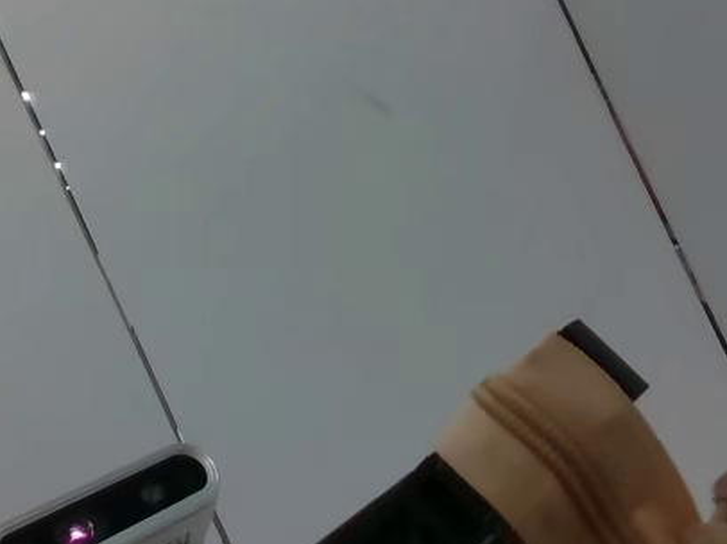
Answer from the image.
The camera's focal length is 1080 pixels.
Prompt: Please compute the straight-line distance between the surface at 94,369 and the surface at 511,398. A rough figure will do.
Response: My estimate is 618 mm.

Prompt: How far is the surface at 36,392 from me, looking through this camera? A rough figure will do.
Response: That's 758 mm.

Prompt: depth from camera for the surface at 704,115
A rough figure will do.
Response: 773 mm.

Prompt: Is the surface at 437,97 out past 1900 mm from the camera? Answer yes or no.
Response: No.

